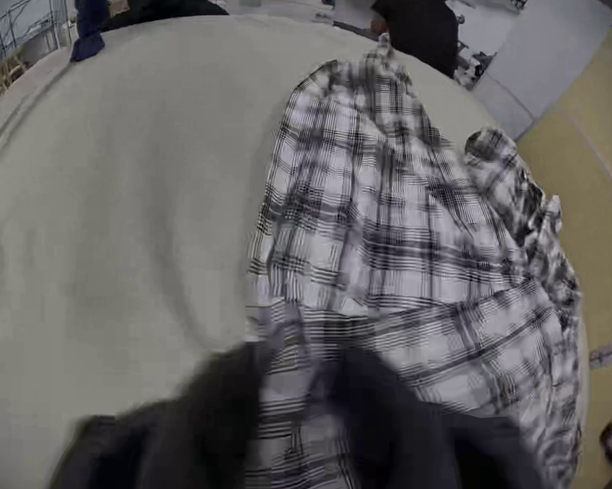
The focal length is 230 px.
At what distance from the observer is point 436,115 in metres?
0.345

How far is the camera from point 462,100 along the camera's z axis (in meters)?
0.489

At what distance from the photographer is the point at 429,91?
40.8cm

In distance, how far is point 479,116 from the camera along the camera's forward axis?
0.476 meters

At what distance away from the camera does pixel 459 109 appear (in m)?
0.427
